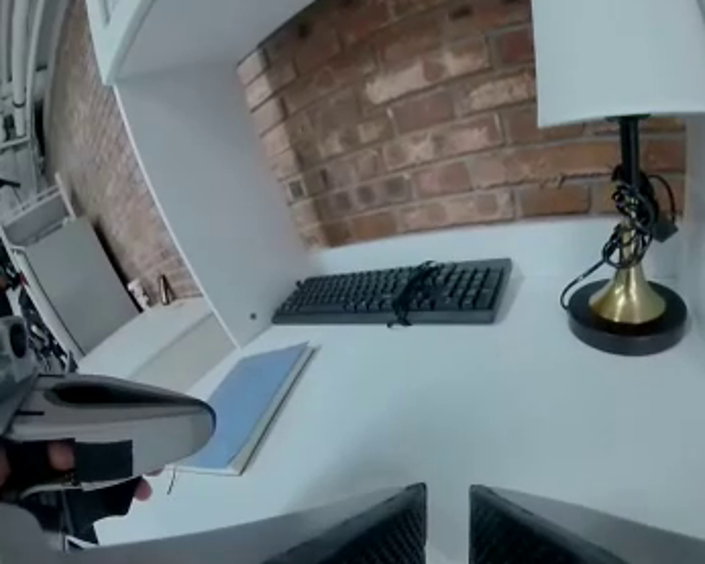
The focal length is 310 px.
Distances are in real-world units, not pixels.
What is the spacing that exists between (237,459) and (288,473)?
64mm

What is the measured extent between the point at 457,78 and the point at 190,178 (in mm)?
455

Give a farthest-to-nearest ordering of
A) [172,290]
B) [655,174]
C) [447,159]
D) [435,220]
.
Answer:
[172,290] → [435,220] → [447,159] → [655,174]

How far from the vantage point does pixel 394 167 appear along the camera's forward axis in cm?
56.3

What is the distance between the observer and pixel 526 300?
1.163 ft

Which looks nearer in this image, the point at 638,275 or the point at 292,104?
the point at 638,275

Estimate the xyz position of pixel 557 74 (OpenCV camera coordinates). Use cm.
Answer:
(13.2, -15.9, 17.4)

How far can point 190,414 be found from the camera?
0.519 ft

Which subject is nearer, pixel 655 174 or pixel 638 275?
pixel 638 275

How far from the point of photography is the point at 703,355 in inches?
6.11

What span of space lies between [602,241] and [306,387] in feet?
1.42

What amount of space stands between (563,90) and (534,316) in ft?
0.80

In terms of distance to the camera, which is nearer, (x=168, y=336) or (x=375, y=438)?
(x=375, y=438)

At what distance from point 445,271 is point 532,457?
1.022 feet

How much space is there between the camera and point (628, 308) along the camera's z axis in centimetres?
21.8

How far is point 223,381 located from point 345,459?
0.941 ft

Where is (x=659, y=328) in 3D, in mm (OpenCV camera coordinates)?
(274, 32, 188)

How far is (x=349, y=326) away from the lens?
19.00 inches

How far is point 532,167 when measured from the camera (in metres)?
0.41

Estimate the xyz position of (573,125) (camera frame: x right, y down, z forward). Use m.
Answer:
(0.288, -0.237, 0.345)

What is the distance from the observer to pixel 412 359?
0.34m

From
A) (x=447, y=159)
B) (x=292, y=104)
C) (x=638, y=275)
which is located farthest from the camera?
(x=292, y=104)

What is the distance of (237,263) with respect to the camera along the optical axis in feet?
1.95
